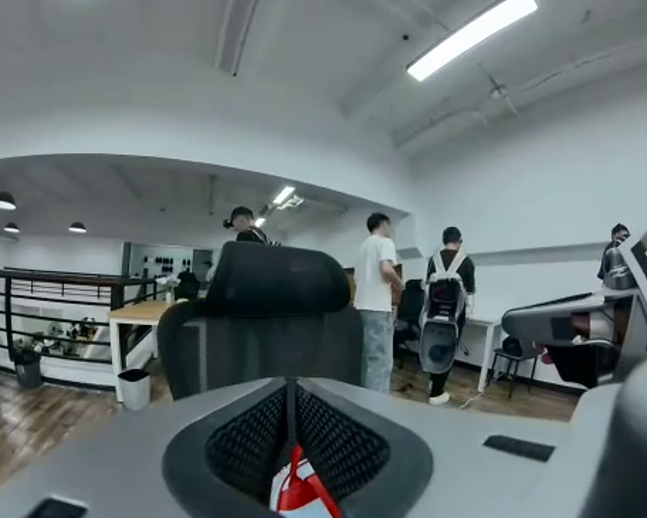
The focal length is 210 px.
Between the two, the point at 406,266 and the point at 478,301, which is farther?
the point at 406,266

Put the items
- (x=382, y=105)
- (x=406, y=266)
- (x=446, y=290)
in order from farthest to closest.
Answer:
(x=406, y=266) → (x=382, y=105) → (x=446, y=290)

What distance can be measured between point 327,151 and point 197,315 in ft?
8.361

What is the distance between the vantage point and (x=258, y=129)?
2059 millimetres

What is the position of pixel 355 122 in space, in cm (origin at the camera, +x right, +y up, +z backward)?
(47.3, 189.6, -272.7)

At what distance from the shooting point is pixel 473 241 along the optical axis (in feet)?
8.037

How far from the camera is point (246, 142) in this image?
6.501ft

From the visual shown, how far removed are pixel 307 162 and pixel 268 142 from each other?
476mm

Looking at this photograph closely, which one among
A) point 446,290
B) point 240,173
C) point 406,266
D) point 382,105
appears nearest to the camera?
point 446,290

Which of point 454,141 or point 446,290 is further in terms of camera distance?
point 454,141

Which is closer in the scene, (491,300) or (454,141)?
(491,300)

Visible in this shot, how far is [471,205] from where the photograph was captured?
8.118 feet

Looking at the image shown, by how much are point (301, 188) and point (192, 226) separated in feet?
13.661

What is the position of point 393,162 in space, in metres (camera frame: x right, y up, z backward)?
(1.070, 1.451, -3.052)

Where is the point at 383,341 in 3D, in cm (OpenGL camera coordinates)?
(44.3, -58.8, -146.4)

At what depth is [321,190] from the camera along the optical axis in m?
2.498

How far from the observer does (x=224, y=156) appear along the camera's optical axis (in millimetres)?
1863

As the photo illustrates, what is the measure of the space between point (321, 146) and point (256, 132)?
2.594 ft

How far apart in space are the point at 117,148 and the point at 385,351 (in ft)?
9.498

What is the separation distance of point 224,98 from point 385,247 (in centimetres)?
226.0

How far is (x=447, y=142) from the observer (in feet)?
8.964

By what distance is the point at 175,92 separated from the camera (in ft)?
5.264

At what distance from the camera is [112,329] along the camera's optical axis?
1.094 m
